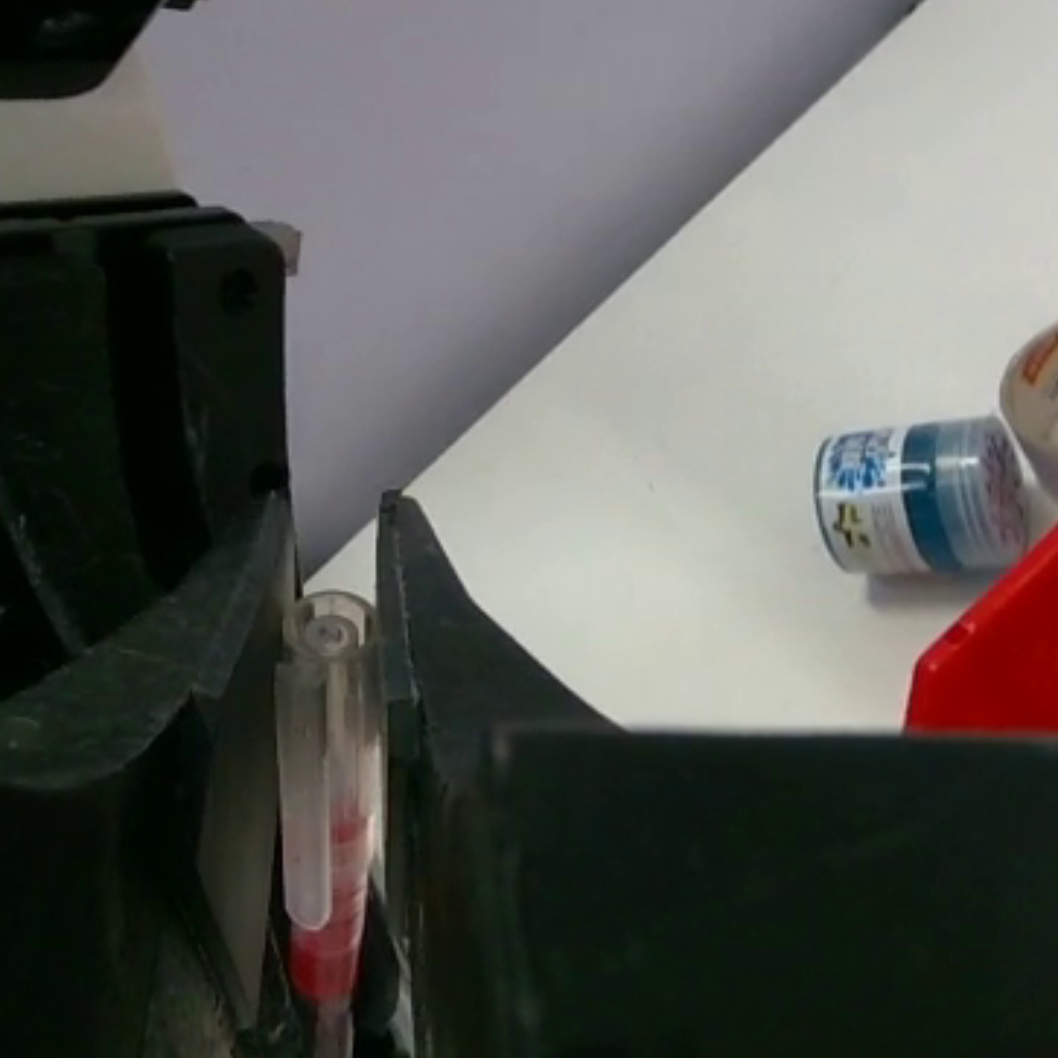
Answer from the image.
What's the distance from my viewpoint to the blue-white roll near (925, 496)?
Approx. 47 centimeters

The blue-white roll near (925, 496) — how wide is it in reality?
Approx. 9 centimeters

